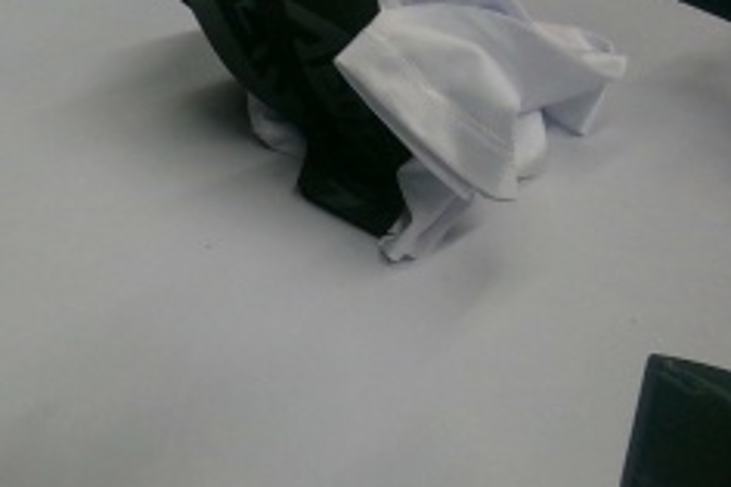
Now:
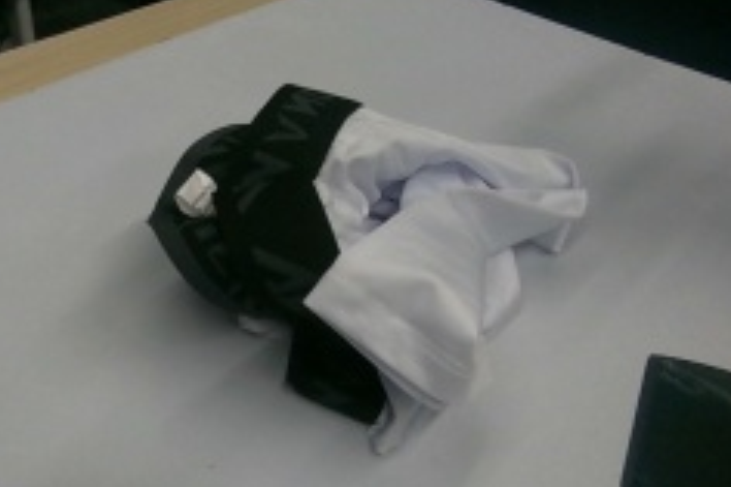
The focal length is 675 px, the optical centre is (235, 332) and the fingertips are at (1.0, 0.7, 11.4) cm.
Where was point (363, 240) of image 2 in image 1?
[404, 8]
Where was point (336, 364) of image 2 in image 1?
[353, 159]
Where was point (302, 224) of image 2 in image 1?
out of view
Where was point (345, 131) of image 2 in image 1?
out of view
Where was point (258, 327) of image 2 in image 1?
[273, 131]
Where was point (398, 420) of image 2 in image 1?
[414, 225]
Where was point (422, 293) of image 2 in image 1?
[464, 61]
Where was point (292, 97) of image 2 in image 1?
out of view
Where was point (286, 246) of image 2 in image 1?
[322, 0]
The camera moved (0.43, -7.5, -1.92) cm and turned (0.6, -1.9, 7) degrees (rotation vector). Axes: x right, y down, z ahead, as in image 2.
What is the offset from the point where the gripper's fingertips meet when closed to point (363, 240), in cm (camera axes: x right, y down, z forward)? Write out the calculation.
In image 1: (404, 8)
Lens distortion: small
Without the rotation = (404, 8) rotated by (-0.6, 1.9, -7) degrees = (386, -5)
Parallax in y = -5 − 240 = -245 px
Pixels from centre = -5 − 332 = -337 px
Depth = (focal length × move down − pixels from centre × move ahead) ÷ parallax = (675 × (-7.5) − (-337) × (-1.92)) ÷ (-245) = (-5062.5 − 647.04) ÷ (-245) = -5709.54 ÷ (-245) = 23.3 cm
Right of the camera = (x − centre x) × depth ÷ focal length = (363 − 235) × 23.3 ÷ 675 = 4.4 cm
Down from the camera = (y − centre y) × depth ÷ focal length = (240 − 332) × 23.3 ÷ 675 = -3.2 cm
Offset = (right, down, depth) − fingertips = (4.4, -3.2, 23.3) − (1.0, 0.7, 11.4) = (3.4, -3.9, 11.9) cm
Between the fingers? no
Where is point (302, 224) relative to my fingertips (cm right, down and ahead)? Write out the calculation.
In image 1: out of view, so can't triangulate
Estimated depth ≈ 22.9 cm
Right of the camera = (x − centre x) × depth ÷ focal length = (302 − 235) × 22.9 ÷ 675 = 2.3 cm
Down from the camera = (y − centre y) × depth ÷ focal length = (224 − 332) × 22.9 ÷ 675 = -3.7 cm
Offset = (right, down, depth) − fingertips = (2.3, -3.7, 22.9) − (1.0, 0.7, 11.4) = (1.3, -4.4, 11.5) cm
Between the fingers? no
